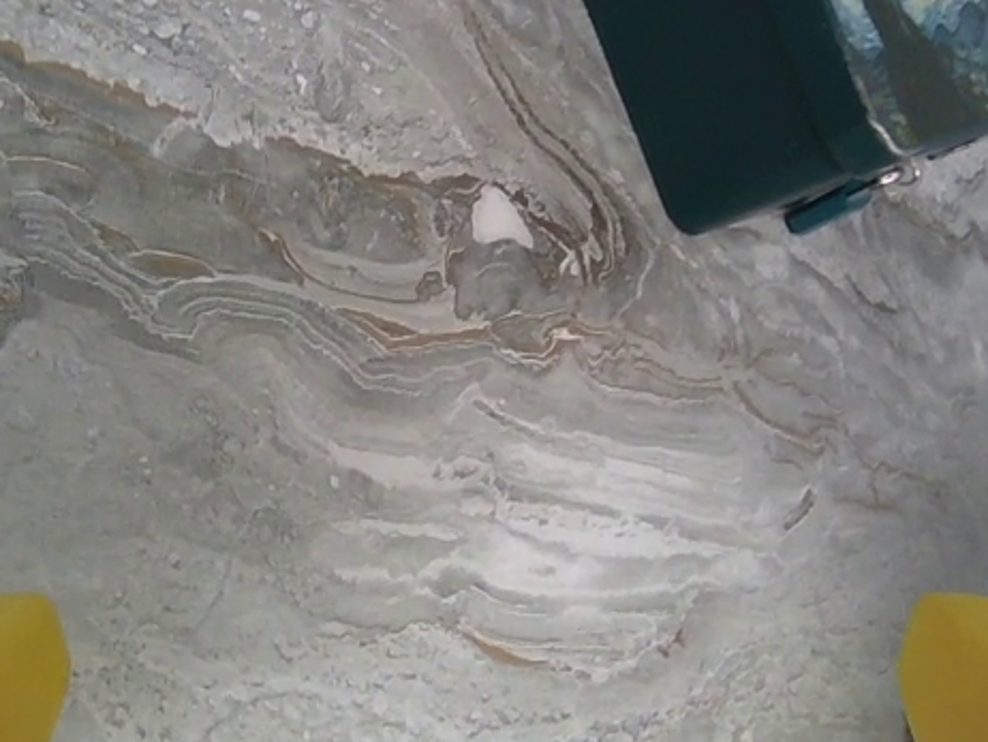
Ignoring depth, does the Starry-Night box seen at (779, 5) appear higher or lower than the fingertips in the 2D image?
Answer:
higher
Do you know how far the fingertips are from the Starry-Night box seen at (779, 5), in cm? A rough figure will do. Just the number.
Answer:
21
